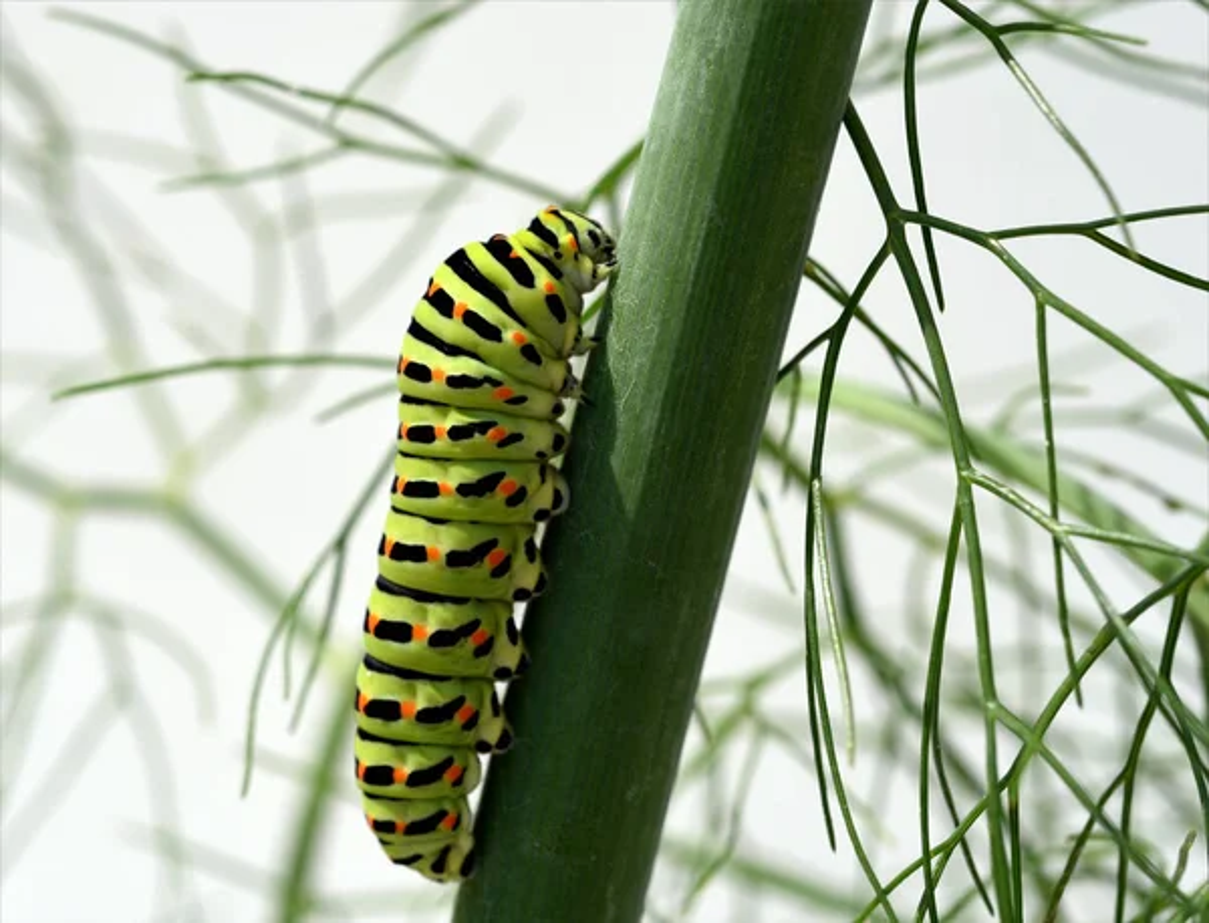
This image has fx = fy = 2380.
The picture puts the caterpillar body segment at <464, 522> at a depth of 141 millimetres.
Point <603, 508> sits 127 millimetres from the camera.
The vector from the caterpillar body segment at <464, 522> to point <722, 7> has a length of 36 millimetres.
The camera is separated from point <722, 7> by 122 millimetres.
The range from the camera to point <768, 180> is 122 millimetres.
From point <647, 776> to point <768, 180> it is 33 millimetres.
